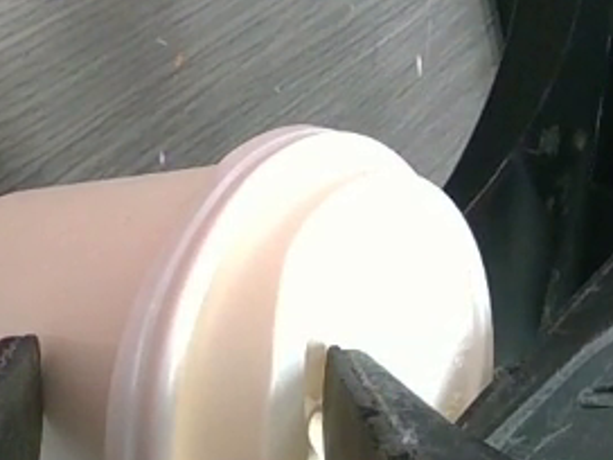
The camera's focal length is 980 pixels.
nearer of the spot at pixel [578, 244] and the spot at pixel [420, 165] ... spot at pixel [578, 244]
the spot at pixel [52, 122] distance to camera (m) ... 0.248
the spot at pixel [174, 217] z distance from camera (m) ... 0.149
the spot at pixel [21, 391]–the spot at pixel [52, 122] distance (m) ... 0.132
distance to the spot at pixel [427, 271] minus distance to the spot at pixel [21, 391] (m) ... 0.040
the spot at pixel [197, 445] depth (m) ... 0.137
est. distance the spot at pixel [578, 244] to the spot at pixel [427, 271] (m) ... 0.061
